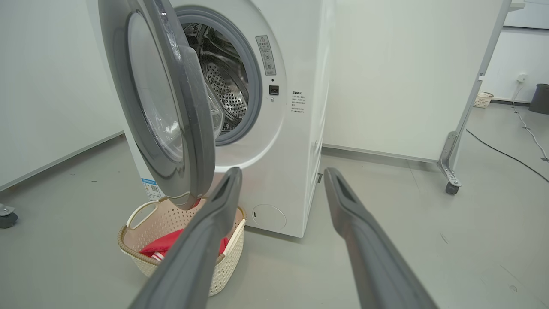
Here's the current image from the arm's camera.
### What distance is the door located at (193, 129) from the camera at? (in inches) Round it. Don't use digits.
ten inches

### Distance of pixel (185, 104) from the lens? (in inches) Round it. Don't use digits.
ten inches

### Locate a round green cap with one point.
no round green cap in view

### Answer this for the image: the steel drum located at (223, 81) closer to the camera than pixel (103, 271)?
no

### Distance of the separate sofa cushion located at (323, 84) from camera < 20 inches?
not in this picture

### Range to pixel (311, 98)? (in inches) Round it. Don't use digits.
sixteen inches

